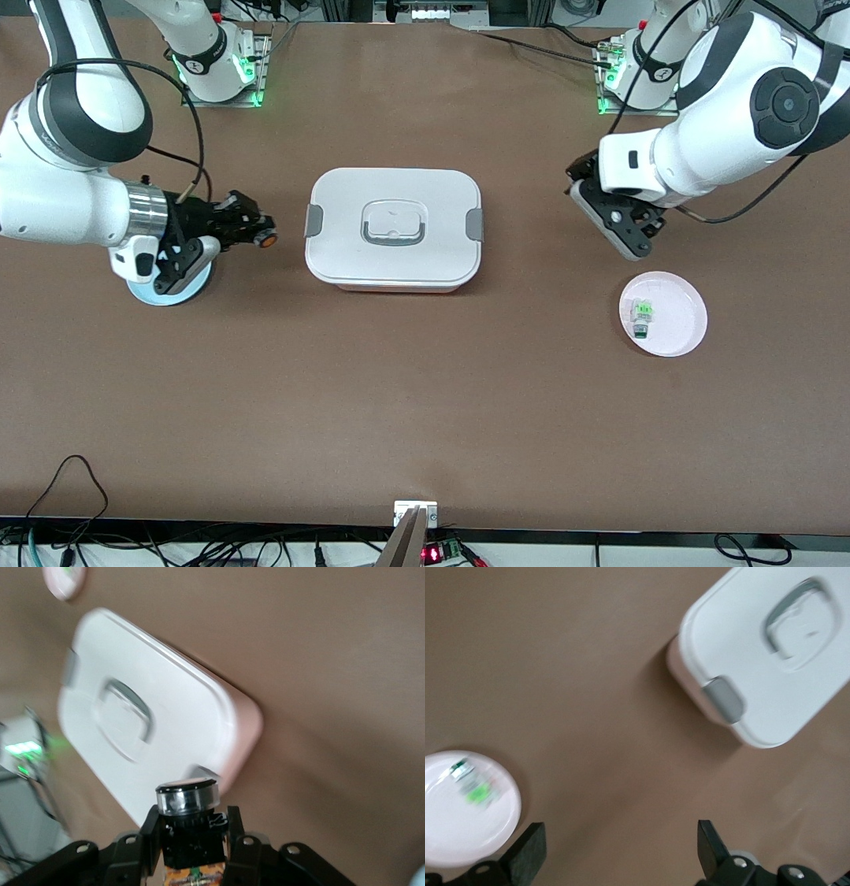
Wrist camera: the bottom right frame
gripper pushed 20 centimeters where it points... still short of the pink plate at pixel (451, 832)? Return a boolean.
True
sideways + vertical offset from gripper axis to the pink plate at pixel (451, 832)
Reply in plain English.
I'd say 30.2 centimeters left and 13.1 centimeters down.
